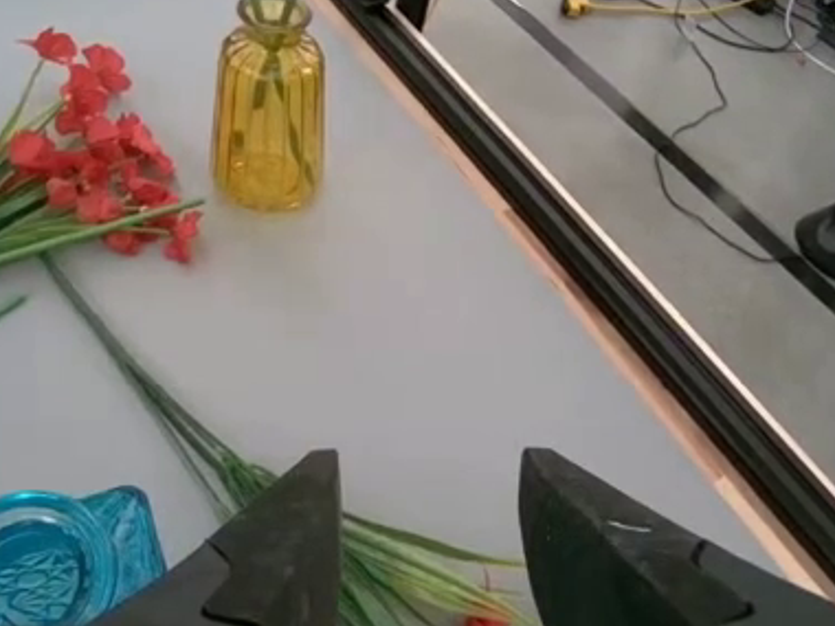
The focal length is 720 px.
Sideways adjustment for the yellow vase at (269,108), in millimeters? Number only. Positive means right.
-63
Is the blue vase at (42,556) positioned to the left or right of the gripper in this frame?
left
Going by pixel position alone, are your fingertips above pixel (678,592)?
yes
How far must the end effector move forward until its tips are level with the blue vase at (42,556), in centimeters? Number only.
5.8
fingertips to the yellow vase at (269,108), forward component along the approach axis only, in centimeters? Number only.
30.7
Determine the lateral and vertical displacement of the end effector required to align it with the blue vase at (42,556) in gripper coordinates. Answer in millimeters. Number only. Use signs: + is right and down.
(-94, 55)
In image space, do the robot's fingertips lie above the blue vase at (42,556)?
yes
